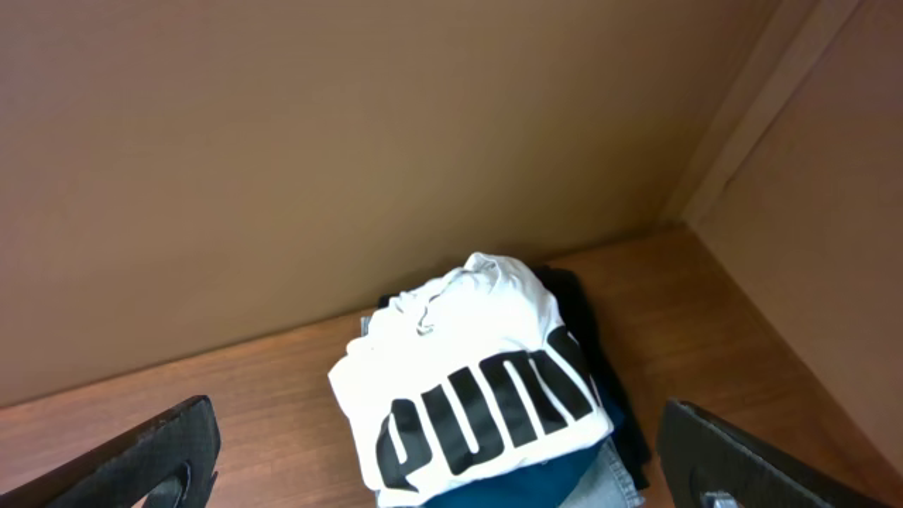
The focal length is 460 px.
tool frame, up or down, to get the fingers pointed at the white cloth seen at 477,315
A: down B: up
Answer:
A: down
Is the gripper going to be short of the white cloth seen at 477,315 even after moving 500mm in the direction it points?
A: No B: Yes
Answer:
A: No
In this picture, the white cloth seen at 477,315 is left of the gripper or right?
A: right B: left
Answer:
A: right
